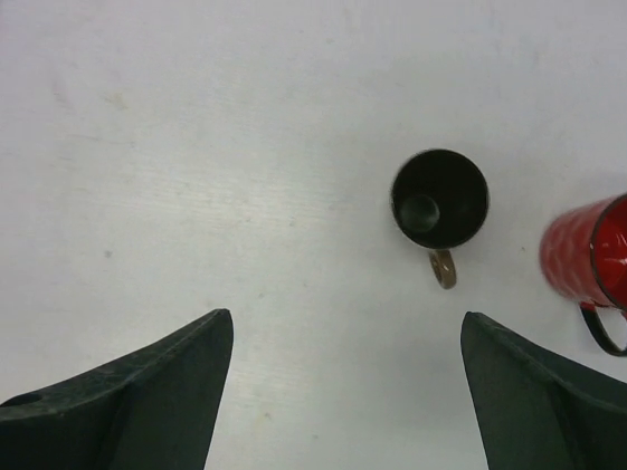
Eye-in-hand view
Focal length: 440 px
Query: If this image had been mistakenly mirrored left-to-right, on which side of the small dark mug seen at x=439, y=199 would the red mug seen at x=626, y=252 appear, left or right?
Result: left
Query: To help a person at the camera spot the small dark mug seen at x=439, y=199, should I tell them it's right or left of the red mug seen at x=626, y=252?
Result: left
